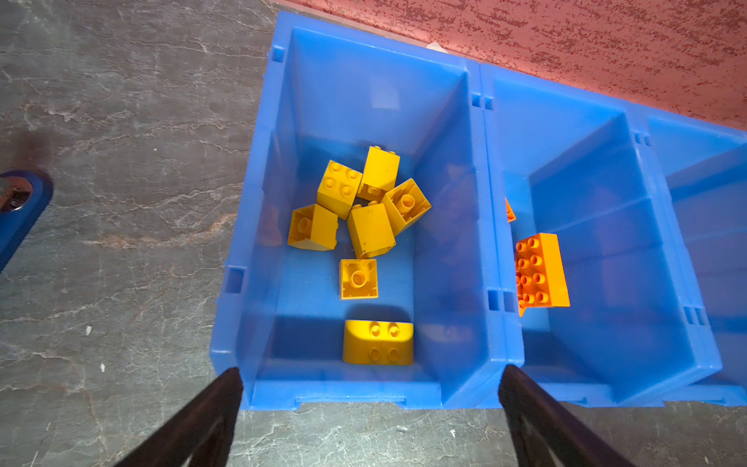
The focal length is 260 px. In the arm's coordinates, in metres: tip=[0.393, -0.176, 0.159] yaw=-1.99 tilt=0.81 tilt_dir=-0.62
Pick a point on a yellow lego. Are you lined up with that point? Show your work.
Yellow lego: at (377, 343)
Going straight down, the gripper lands at: (333, 351)
Gap right in the picture: about 0.034 m
Gap up in the picture: about 0.007 m
Picture right, in the arm's axes = (cos(yaw), sin(yaw)) = (cos(-1.99), sin(-1.99)) = (-0.407, -0.913)
Picture up, in the arm's axes = (-sin(yaw), cos(yaw)) = (0.913, -0.407)
Move = gap right * picture right + gap up * picture up = 0.034 * (-0.407, -0.913) + 0.007 * (0.913, -0.407) = (-0.007, -0.034) m
New position = tip + move = (0.393, -0.176) + (-0.007, -0.034) = (0.386, -0.210) m
Length of the move = sqrt((-0.007)^2 + (-0.034)^2) = 0.035 m
Lined up (within 0.02 m)? 0.035 >= 0.02, so no
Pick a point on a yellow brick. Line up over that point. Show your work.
Yellow brick: at (382, 161)
Going straight down, the gripper lands at: (333, 351)
Gap right in the picture: about 0.037 m
Gap up in the picture: about 0.160 m
Picture right, in the arm's axes = (cos(yaw), sin(yaw)) = (cos(-1.99), sin(-1.99)) = (-0.407, -0.913)
Picture up, in the arm's axes = (-sin(yaw), cos(yaw)) = (0.913, -0.407)
Move = gap right * picture right + gap up * picture up = 0.037 * (-0.407, -0.913) + 0.160 * (0.913, -0.407) = (0.131, -0.099) m
New position = tip + move = (0.393, -0.176) + (0.131, -0.099) = (0.524, -0.275) m
Length of the move = sqrt(0.131^2 + (-0.099)^2) = 0.164 m
Lined up already (within 0.02 m)? 0.164 >= 0.02, so no
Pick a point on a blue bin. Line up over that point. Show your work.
Blue bin: at (356, 90)
Going straight down, the gripper lands at: (333, 351)
Gap right in the picture: about 0.004 m
Gap up in the picture: about 0.195 m
Picture right, in the arm's axes = (cos(yaw), sin(yaw)) = (cos(-1.99), sin(-1.99)) = (-0.407, -0.913)
Picture up, in the arm's axes = (-sin(yaw), cos(yaw)) = (0.913, -0.407)
Move = gap right * picture right + gap up * picture up = 0.004 * (-0.407, -0.913) + 0.195 * (0.913, -0.407) = (0.176, -0.083) m
New position = tip + move = (0.393, -0.176) + (0.176, -0.083) = (0.569, -0.259) m
Length of the move = sqrt(0.176^2 + (-0.083)^2) = 0.195 m
Lined up already (within 0.02 m)? 0.195 >= 0.02, so no
